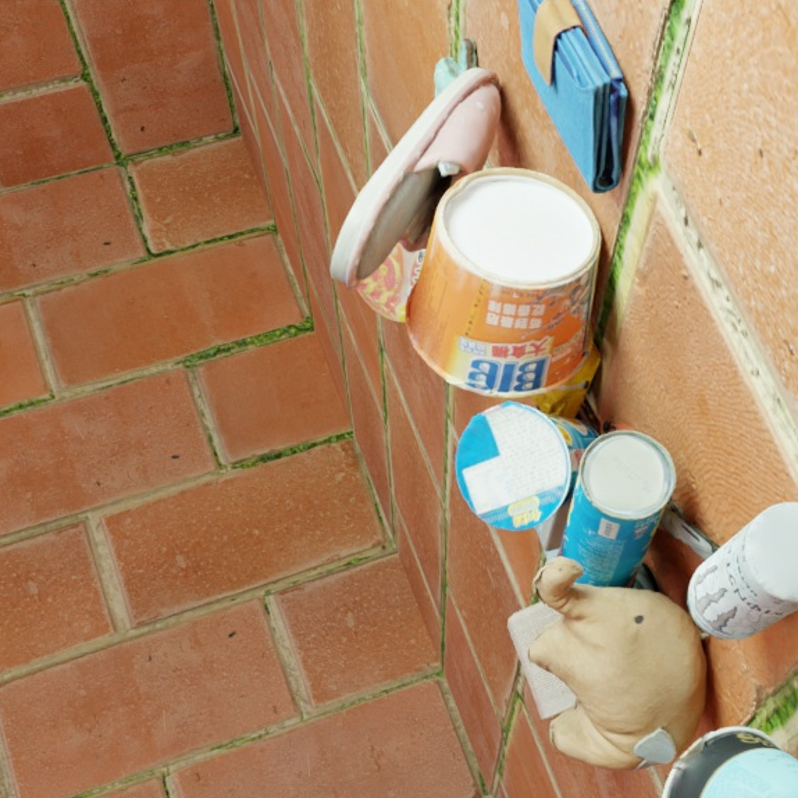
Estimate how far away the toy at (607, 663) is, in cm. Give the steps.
Endpoints: (578, 563), (578, 760)
True span ≈ 15.6 cm
Span in pixels = 760 − 563 = 197 px
Focal length ≈ 1280 px
Distance from the camera = focal length × true span ÷ span in pixels = 1280 × 15.6 ÷ 197 = 101.4 cm
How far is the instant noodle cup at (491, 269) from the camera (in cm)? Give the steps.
Endpoints: (503, 167), (504, 398)
True span ≈ 17.4 cm
Span in pixels = √((504 − 503)² + (398 − 167)²) = 231 px
Distance from the camera = focal length × true span ÷ span in pixels = 1280 × 17.4 ÷ 231 = 96.4 cm
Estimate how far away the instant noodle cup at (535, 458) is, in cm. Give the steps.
Endpoints: (539, 410), (485, 523)
True span ≈ 10.0 cm
Span in pixels = √((539 − 485)² + (523 − 410)²) = 125 px
Distance from the camera = focal length × true span ÷ span in pixels = 1280 × 10.0 ÷ 125 = 102.4 cm
